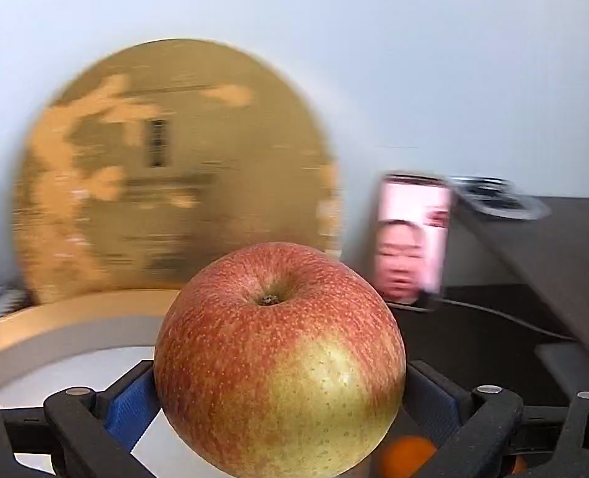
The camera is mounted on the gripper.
1. How far off is the surface at (486, 198) from whoever took this picture? [cm]
~46.0 cm.
2. From where this photo was taken, how far away is the surface at (69, 288)? [cm]
~44.4 cm.
3. How far off is the surface at (43, 117) from whoever took this picture? [cm]
~43.9 cm.
4. Can you tell how far the surface at (229, 228) is from the camera? [cm]
~44.0 cm.
